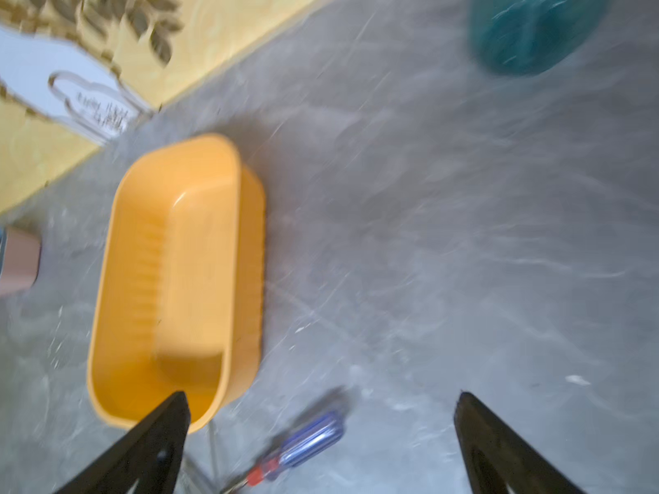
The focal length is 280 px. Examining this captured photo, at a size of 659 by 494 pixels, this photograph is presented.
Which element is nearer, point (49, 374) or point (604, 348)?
point (604, 348)

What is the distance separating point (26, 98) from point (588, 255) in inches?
26.13

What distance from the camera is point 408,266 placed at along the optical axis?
24.9 cm

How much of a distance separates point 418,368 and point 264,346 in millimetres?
142

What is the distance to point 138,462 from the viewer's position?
0.220ft

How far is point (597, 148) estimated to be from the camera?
22.9cm

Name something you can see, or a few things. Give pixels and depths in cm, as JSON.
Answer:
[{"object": "yellow-orange storage box", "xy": [178, 277], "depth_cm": 32.2}]

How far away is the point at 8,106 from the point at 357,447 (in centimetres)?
60.4

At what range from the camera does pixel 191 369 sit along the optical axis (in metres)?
0.289

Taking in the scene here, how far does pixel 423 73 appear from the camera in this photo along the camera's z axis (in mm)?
286

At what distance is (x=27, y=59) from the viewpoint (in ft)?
1.069

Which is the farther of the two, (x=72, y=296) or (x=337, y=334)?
(x=72, y=296)

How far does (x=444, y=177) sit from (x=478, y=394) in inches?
6.56

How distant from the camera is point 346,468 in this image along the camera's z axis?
9.00 inches

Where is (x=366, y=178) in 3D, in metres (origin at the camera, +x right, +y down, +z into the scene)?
(0.036, -0.063, 0.279)

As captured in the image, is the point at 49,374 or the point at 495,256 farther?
the point at 49,374

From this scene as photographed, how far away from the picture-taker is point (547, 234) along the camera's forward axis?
0.740 feet

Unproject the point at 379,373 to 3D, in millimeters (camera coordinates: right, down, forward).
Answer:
(41, 99, 237)
